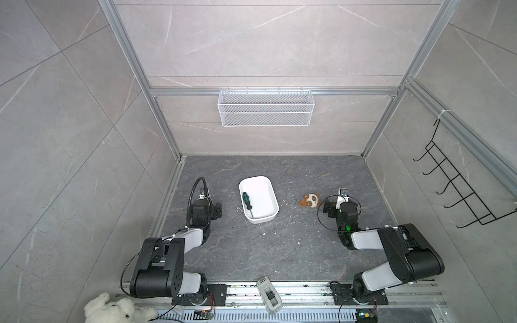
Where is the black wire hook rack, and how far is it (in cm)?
(433, 148), 77.8 cm
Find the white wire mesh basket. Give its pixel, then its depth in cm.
(234, 110), 90.0 cm
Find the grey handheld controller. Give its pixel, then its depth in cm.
(268, 292), 72.0 cm
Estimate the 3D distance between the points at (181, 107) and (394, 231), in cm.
102.9
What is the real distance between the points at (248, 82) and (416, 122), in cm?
77.9
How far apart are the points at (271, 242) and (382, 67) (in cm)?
92.7
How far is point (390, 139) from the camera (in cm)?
106.0
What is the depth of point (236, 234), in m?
0.904
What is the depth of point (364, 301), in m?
0.688
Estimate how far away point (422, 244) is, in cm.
47.6
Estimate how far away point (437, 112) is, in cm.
73.5
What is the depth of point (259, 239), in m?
0.892
